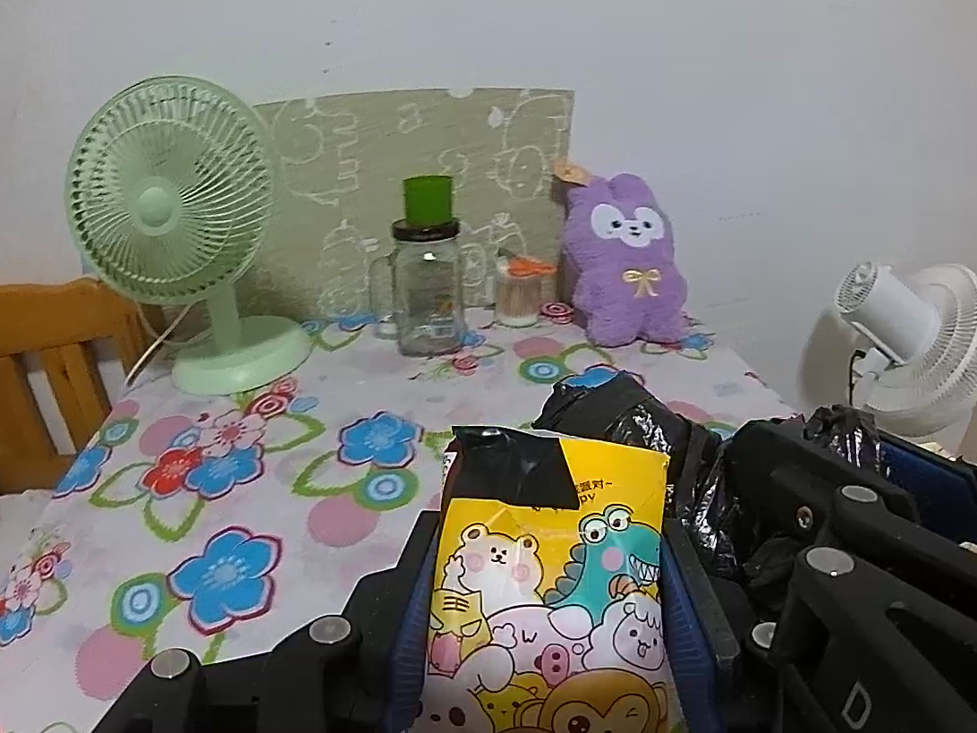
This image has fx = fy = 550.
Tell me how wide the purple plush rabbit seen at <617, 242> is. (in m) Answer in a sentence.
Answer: For the purple plush rabbit seen at <617, 242>, the width is 0.117 m.
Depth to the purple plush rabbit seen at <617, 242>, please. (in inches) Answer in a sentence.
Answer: The purple plush rabbit seen at <617, 242> has a depth from the camera of 23.9 in.
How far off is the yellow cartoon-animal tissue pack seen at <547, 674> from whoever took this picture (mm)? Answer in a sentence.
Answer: The camera sees the yellow cartoon-animal tissue pack seen at <547, 674> at a depth of 91 mm.
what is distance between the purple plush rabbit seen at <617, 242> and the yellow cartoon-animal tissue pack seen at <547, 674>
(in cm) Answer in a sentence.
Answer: Going straight from the purple plush rabbit seen at <617, 242> to the yellow cartoon-animal tissue pack seen at <547, 674> covers 56.4 cm.
